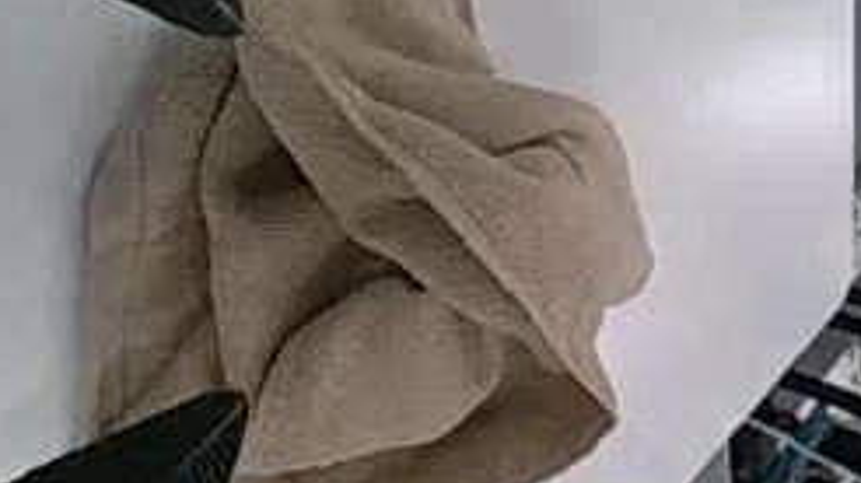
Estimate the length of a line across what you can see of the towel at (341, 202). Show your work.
Real size: about 23.1 cm
Edges: (184, 63), (600, 433)
Size in the image = sqrt((600 - 184)^2 + (433 - 63)^2) = 557 px
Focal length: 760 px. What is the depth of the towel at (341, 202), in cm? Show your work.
Depth = focal length * real size / size in the image = 760 * 23.1 / 557 = 31.5 cm
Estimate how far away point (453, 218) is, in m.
0.25
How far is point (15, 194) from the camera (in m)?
0.25
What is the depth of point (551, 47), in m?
0.42
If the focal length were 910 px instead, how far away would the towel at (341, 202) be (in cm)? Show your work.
Depth = focal length * real size / size in the image = 910 * 23.1 / 557 = 37.7 cm
